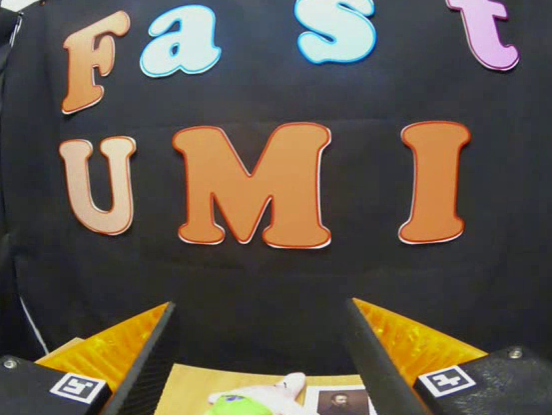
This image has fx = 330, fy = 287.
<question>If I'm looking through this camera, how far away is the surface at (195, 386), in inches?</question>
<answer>24.9 inches</answer>
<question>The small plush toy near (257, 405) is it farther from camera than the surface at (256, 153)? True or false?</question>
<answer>false</answer>
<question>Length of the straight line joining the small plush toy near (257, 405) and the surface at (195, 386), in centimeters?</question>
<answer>25.3 centimeters</answer>
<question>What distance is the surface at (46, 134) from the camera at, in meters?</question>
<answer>0.807 meters</answer>
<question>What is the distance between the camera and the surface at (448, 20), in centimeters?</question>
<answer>58.3 centimeters</answer>
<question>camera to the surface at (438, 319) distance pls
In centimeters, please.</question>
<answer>66.4 centimeters</answer>
